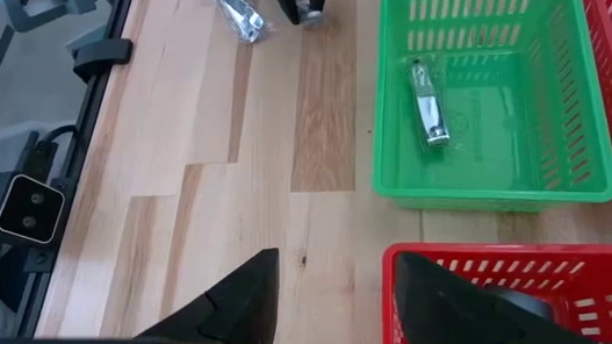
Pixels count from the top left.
The gripper's remaining advance to be level with the green basket @ (503, 37) is nineteen centimetres.
The gripper's vertical error to the green basket @ (503, 37), expressed in its own frame, is seven centimetres up.
The side-to-side move that centers the gripper on the green basket @ (503, 37) is thirteen centimetres right.
